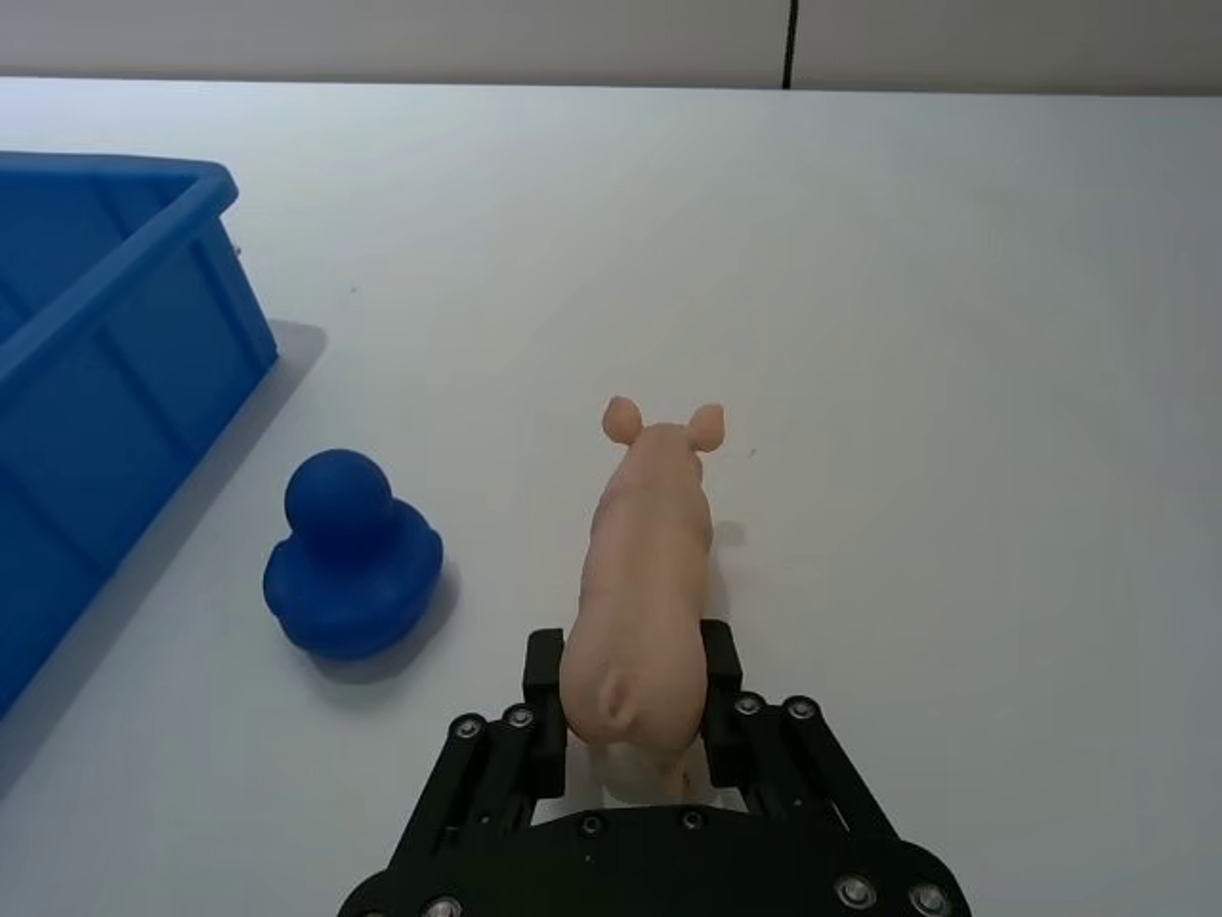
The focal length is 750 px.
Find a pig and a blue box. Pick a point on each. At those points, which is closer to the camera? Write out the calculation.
Pig: pixel (634, 673), depth ≈ 14.9 cm
Blue box: pixel (138, 342), depth ≈ 22.1 cm
Depths: 14.9 < 22.1
Answer: pig
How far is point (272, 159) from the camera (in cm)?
41.3
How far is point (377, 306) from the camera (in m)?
0.314
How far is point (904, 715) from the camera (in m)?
0.184
